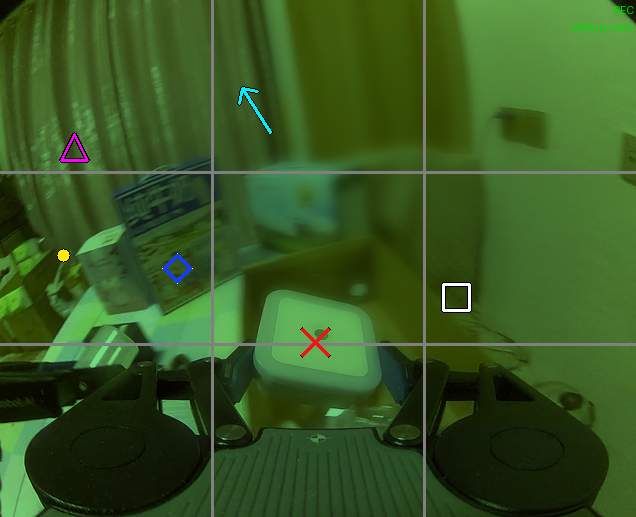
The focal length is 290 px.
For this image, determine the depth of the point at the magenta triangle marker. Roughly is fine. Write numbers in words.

One hundred eighteen centimetres.

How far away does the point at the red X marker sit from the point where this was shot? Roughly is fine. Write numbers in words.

Twelve centimetres.

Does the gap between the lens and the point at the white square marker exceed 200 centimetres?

No.

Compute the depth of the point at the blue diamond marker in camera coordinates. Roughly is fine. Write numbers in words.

Fifty-eight centimetres.

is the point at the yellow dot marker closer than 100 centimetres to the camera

No.

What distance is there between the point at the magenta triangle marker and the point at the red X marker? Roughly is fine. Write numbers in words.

One hundred ninety-one centimetres.

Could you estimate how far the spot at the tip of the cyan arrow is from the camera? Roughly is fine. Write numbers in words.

One hundred twenty-four centimetres.

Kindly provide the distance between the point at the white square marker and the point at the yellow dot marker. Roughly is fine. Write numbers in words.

Two hundred twenty centimetres.

